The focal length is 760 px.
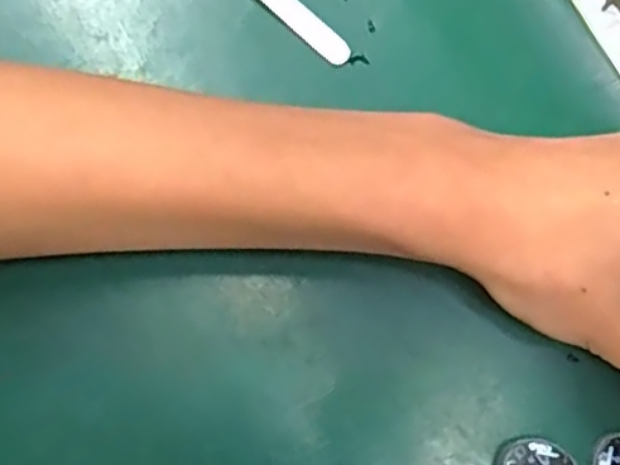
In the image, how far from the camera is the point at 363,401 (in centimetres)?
25.5

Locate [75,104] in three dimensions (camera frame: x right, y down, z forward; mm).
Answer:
(-66, -36, 227)

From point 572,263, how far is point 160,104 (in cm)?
12.8

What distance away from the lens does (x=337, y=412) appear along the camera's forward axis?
25.5 cm

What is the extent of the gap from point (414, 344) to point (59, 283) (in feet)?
0.40

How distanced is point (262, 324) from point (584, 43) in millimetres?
155

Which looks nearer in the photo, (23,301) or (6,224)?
(6,224)

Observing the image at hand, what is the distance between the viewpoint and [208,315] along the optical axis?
10.45 inches

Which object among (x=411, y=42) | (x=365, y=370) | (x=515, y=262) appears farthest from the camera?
(x=411, y=42)

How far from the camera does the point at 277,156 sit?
8.62 inches

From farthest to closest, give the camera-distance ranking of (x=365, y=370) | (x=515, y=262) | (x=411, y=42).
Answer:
(x=411, y=42), (x=365, y=370), (x=515, y=262)

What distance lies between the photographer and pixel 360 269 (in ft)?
0.86

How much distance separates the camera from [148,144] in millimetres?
222

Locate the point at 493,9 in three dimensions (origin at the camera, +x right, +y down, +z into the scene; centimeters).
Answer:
(6.7, -8.1, 27.8)

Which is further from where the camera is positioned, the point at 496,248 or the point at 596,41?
the point at 596,41

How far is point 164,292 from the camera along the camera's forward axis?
269 mm

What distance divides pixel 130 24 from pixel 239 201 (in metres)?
0.11

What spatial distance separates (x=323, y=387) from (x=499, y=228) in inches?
3.35

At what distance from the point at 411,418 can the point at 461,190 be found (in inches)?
3.34

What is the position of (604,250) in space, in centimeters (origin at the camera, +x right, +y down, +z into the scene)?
(8.2, 0.5, 20.6)

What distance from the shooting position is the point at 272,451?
0.25 metres

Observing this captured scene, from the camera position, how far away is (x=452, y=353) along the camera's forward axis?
25.4 cm
